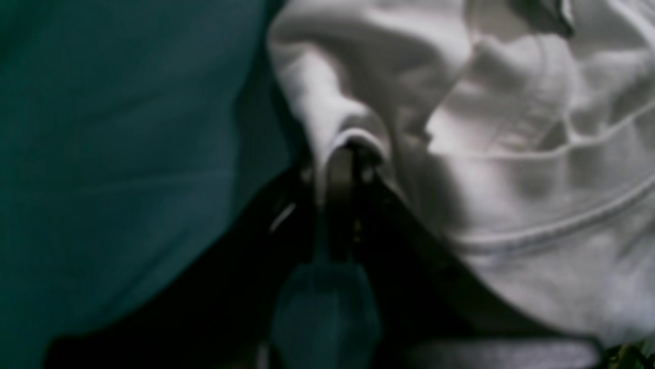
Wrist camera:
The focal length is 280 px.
I'd like the distance from the camera to the point at <101, 244>.
Answer:
Close to 9.8 cm.
From the camera, how far is the point at <82, 263>?
Answer:
The point at <82, 263> sits about 9.6 cm away.
How far into the scene is the point at <177, 246>, counting from the camera?
Answer:
10.5 cm.
From the point at <115, 250>, how far is the point at <164, 271>?
Answer:
Close to 1.8 cm.
Determine the distance from the point at <90, 301> to the point at <82, 263>.
Answer:
It's about 1.4 cm.
What is the Euclidean distance between the point at <101, 244> and the point at <102, 126>?
Answer:
4.1 cm
